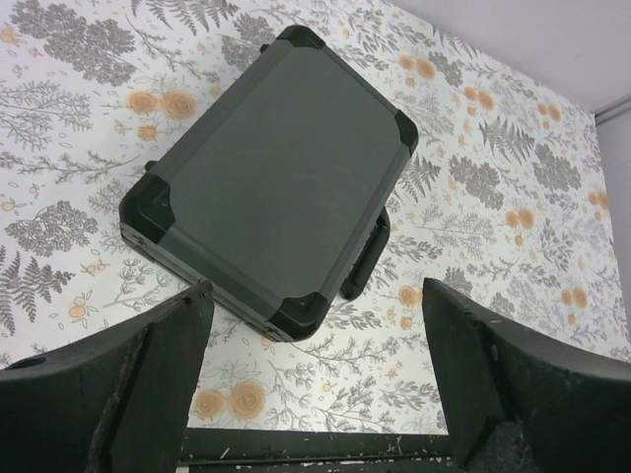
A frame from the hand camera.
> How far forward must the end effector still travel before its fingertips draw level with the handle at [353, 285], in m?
around 0.185 m
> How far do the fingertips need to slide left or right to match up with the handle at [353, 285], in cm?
4.3 cm to the right
